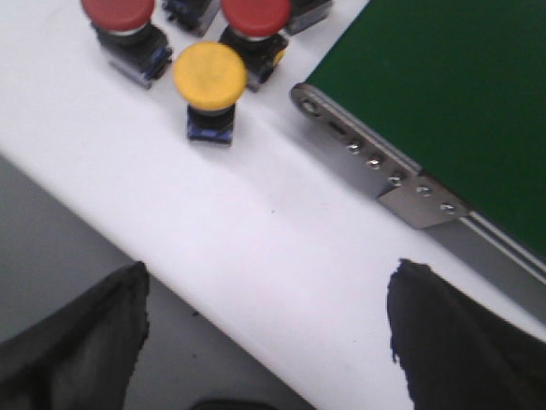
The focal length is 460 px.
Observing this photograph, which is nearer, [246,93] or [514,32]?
[514,32]

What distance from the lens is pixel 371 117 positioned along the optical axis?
245 millimetres

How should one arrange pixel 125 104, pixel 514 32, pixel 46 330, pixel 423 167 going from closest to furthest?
pixel 46 330, pixel 423 167, pixel 514 32, pixel 125 104

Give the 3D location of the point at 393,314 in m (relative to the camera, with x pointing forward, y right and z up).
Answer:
(0.121, 0.031, -0.029)

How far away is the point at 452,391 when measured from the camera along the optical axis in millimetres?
88

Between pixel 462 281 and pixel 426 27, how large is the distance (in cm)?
16.1

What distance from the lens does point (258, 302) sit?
0.29 m

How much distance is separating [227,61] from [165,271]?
0.13 metres

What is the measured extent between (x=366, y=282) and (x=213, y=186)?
0.380ft

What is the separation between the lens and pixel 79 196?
11.27 inches

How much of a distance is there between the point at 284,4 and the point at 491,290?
0.22m

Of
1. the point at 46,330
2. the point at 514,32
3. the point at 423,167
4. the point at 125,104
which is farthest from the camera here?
the point at 125,104

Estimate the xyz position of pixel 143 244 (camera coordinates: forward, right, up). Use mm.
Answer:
(286, -80, -25)

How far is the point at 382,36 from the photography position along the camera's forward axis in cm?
25.6

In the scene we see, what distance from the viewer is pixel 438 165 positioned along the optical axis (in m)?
0.24

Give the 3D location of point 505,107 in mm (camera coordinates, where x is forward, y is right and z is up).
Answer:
(256, 130, 55)

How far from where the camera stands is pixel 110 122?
29.7 centimetres

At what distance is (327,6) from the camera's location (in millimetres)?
308

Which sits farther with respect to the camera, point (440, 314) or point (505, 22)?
point (505, 22)

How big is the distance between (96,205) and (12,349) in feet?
0.73

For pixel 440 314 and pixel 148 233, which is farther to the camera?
pixel 148 233

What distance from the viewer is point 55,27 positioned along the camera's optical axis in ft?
1.00

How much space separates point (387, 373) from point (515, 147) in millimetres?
153
